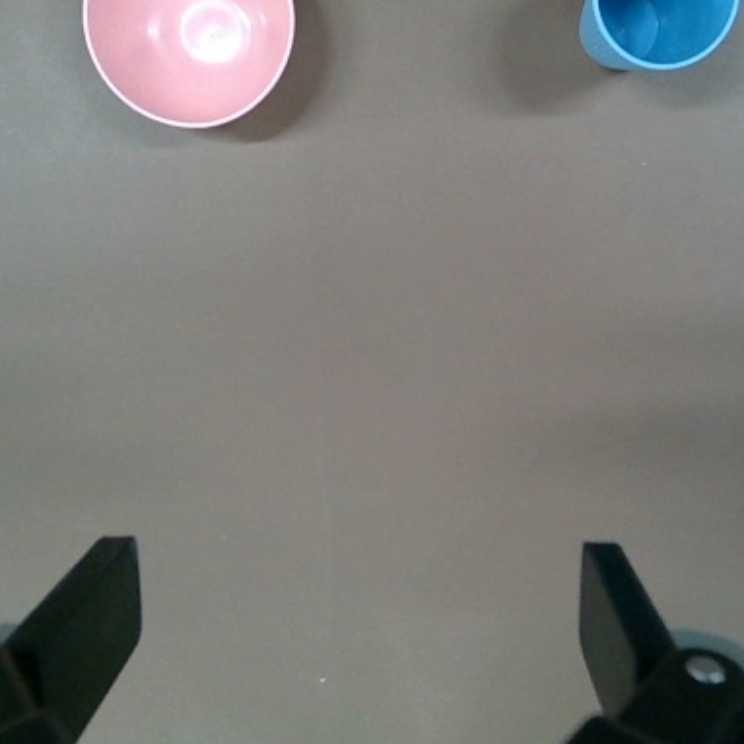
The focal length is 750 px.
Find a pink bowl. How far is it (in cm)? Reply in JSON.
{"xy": [189, 10], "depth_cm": 52.3}
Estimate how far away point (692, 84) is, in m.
0.530
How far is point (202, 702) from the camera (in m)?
0.608
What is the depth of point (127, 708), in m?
0.610
